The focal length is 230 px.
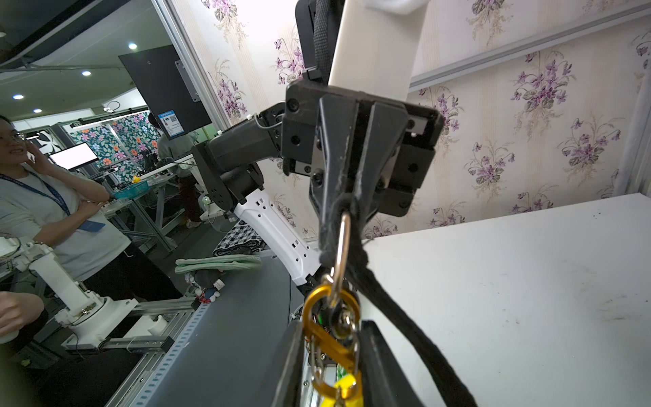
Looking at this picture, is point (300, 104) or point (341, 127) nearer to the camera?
point (341, 127)

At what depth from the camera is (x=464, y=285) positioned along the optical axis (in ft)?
1.650

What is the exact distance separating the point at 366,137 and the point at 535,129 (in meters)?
0.696

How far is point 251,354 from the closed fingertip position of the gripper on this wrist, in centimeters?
54.1

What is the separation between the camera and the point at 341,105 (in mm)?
116

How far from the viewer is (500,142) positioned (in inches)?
23.49

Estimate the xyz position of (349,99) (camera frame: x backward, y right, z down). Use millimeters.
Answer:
(-119, 11, -50)

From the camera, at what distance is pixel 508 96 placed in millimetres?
547

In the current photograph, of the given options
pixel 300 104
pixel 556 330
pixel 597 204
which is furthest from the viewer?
pixel 597 204

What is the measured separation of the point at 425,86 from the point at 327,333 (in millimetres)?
586

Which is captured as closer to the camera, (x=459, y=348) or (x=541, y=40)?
(x=459, y=348)

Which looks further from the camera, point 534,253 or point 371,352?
point 534,253

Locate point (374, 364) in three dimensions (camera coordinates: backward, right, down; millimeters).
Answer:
(-70, 14, 46)

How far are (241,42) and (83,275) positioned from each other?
136.0 cm

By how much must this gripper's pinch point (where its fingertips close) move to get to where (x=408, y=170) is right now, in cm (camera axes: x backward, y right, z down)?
(-5.7, 5.3, -7.0)

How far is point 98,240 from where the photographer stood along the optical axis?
3.973 ft

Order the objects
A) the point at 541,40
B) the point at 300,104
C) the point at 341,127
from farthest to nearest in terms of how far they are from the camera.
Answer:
the point at 541,40
the point at 300,104
the point at 341,127

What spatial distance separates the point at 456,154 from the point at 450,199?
0.133 meters

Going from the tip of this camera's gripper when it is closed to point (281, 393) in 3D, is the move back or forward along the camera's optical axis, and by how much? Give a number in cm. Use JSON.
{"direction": "back", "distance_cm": 3.5}

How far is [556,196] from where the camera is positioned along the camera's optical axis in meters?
0.636

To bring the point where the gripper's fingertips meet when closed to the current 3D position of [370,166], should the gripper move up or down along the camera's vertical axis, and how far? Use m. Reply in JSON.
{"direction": "up", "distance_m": 0.065}

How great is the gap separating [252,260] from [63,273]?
57.5cm

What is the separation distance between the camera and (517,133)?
580 mm

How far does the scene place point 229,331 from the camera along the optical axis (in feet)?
1.972

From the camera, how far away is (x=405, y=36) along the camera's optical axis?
118mm

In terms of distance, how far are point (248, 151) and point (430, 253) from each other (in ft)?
1.698

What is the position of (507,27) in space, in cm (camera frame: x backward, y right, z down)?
(-48.7, 38.4, -34.8)
